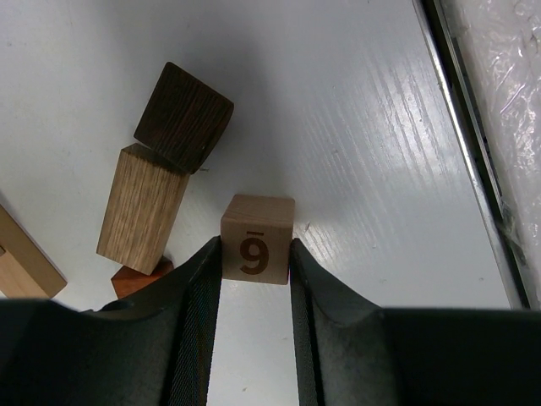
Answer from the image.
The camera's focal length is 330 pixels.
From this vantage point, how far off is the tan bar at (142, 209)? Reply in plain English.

Roughly 15.4 cm.

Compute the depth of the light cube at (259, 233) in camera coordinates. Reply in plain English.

The depth is 13.4 cm.

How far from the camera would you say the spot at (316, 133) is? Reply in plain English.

The spot at (316, 133) sits about 14.6 cm away.

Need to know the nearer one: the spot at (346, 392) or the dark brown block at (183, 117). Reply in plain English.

The spot at (346, 392) is closer to the camera.

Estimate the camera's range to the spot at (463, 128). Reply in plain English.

Around 13.9 cm.

